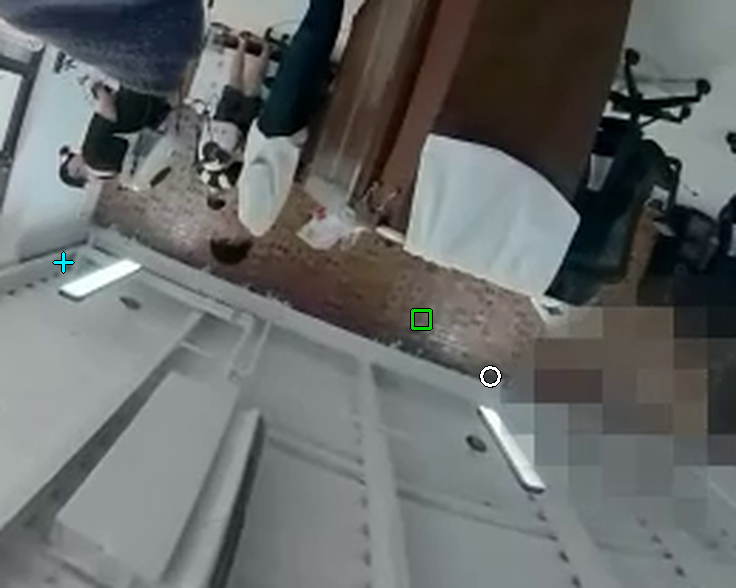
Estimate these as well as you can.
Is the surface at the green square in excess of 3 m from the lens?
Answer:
yes
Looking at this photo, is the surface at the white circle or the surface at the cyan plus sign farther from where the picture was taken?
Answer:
The surface at the white circle is further away.
